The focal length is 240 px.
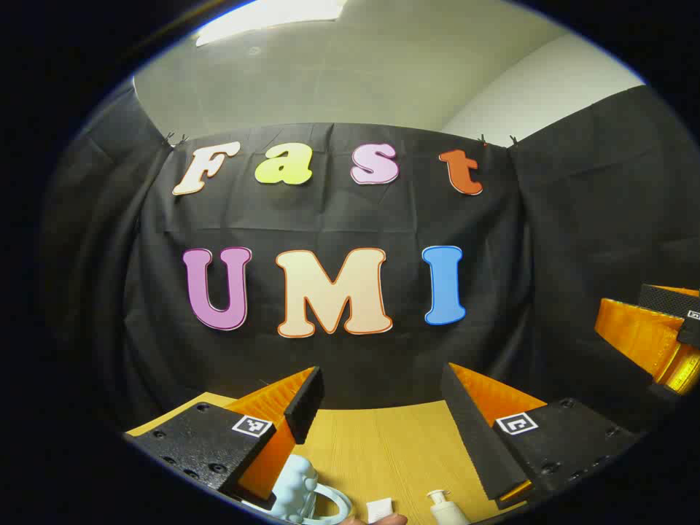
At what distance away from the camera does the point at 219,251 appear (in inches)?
27.08

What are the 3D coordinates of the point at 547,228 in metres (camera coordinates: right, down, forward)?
(0.821, -0.171, 0.710)

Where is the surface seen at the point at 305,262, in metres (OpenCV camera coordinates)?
(-0.132, 0.001, 0.687)

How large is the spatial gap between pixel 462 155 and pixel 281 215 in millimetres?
796

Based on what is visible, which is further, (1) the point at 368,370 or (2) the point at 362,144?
(2) the point at 362,144

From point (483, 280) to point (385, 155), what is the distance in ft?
2.117

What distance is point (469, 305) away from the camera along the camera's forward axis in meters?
0.691

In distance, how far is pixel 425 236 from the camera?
0.738m

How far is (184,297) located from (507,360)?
3.826ft

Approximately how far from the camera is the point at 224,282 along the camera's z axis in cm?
67.3

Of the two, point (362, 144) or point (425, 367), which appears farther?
point (362, 144)

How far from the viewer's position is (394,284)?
68.9 cm

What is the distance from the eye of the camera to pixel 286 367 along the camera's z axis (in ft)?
2.080

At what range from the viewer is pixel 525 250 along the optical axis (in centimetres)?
73.4

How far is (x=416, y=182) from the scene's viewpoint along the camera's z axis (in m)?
0.792

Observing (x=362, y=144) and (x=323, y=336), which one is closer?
(x=323, y=336)

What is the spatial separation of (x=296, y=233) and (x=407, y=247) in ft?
1.155

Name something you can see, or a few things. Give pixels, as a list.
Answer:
- small white product [378,509]
- wooden table [383,445]
- white pump bottle [445,508]
